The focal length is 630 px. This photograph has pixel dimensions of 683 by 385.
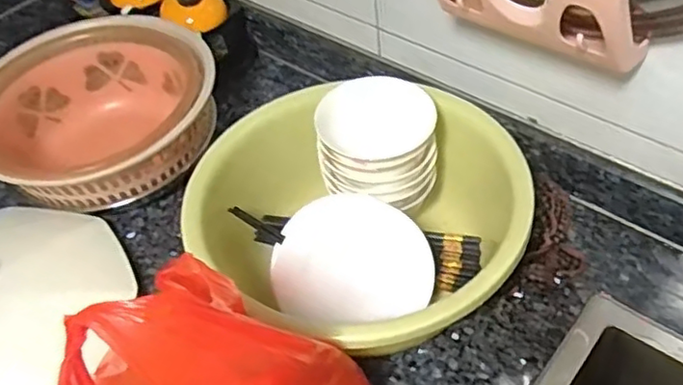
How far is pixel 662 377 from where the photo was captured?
2.085 ft

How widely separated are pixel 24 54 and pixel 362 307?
21.44 inches

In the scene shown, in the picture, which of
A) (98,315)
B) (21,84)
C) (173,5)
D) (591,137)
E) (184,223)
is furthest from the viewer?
(173,5)

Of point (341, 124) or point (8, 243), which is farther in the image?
point (8, 243)

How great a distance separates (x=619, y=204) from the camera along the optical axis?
66.8 cm

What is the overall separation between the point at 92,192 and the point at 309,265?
265mm

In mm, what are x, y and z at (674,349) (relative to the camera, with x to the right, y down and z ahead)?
(325, 152, 577)

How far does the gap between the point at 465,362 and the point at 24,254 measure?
47.8 cm

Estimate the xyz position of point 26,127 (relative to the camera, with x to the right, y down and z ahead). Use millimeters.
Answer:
(-381, -76, 819)

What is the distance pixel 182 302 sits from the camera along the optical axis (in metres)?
0.330

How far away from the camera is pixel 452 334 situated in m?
0.612

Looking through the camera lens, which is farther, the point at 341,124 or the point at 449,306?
the point at 341,124

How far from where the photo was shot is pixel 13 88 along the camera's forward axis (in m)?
0.797

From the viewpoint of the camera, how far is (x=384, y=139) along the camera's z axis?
24.61 inches

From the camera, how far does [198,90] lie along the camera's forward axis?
29.65 inches

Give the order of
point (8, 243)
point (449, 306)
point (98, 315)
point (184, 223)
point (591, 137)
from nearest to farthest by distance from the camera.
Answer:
point (98, 315) → point (449, 306) → point (184, 223) → point (591, 137) → point (8, 243)

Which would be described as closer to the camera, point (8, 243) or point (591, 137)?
point (591, 137)

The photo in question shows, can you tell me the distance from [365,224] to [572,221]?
0.237 metres

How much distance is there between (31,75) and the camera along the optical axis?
81.6 centimetres

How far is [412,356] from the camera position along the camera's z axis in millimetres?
602

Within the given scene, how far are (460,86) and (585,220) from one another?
21.3cm

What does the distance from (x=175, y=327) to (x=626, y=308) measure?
467mm

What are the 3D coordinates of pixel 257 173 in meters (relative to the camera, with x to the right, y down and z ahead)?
(-0.088, -0.019, 0.698)
